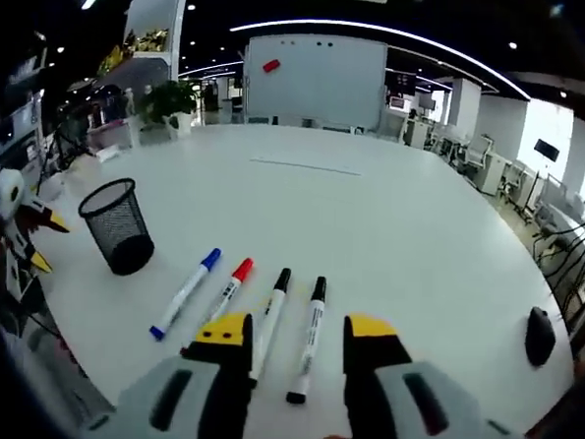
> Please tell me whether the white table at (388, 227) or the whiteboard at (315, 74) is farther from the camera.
The whiteboard
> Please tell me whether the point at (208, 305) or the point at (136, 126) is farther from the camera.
The point at (136, 126)
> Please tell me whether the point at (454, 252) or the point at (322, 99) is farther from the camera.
The point at (322, 99)
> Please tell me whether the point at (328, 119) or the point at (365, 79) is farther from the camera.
The point at (328, 119)
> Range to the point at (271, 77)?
111.1 cm
